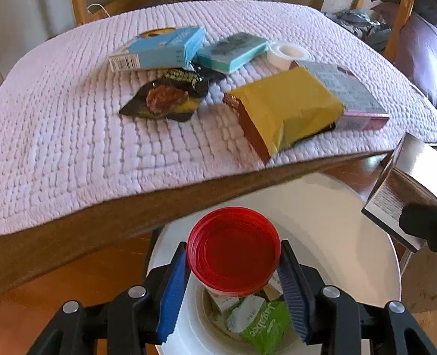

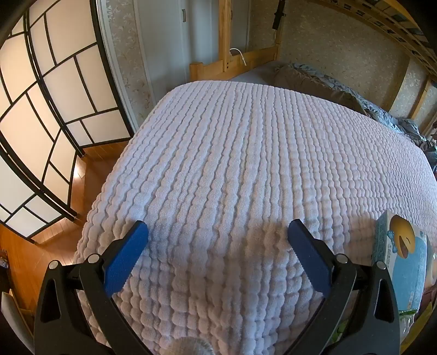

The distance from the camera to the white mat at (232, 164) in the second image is 151 mm.
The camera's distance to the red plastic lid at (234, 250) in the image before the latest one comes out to 114 mm.
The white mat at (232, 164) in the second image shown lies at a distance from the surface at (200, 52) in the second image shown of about 1380 mm.
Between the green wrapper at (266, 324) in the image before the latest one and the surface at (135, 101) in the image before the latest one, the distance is 327 mm.
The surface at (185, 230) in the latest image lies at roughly 116 mm from the camera.
